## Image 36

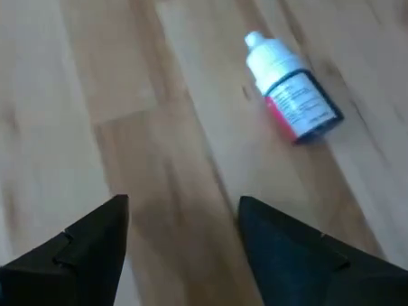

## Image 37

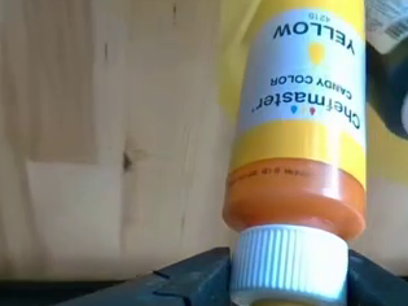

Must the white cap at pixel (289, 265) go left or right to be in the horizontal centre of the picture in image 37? Left.
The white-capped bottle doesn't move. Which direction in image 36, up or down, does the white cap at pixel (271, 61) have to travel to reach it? Down.
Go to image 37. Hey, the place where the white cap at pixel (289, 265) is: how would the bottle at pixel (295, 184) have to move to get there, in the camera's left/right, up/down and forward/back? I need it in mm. Left: 2 millimetres / down: 16 millimetres / back: 5 millimetres.
